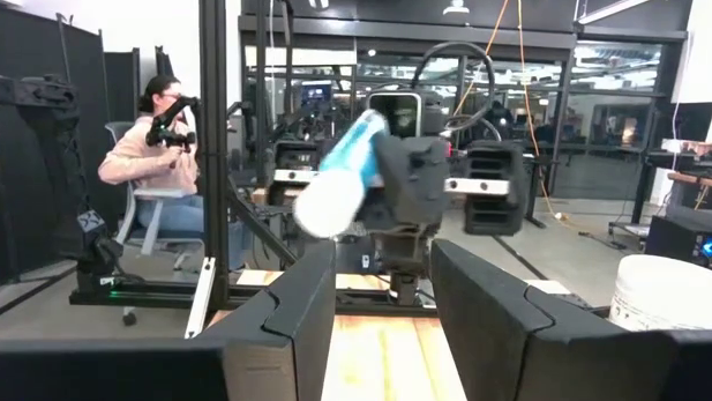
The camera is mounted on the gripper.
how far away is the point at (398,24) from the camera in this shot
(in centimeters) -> About 434.6 centimeters.
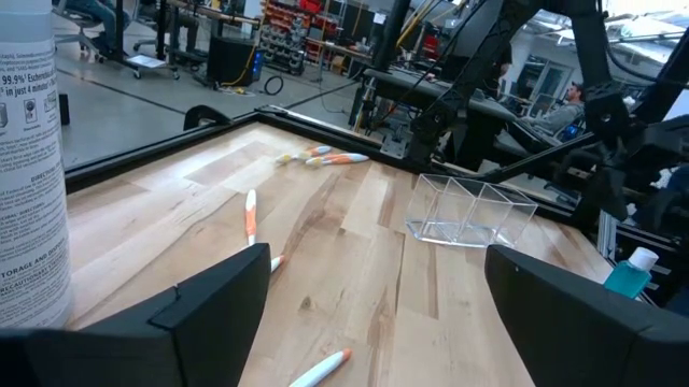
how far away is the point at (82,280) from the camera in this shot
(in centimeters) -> About 25.2 centimeters.
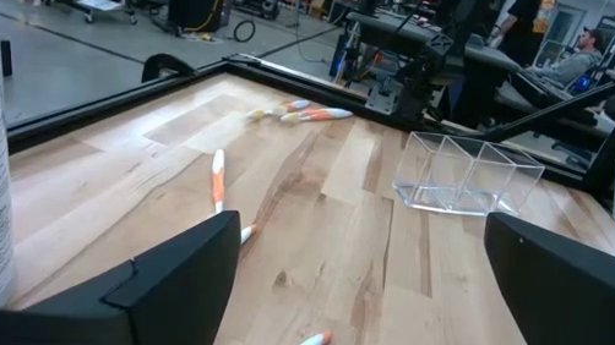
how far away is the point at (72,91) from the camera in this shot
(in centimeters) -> About 192.4 centimeters.
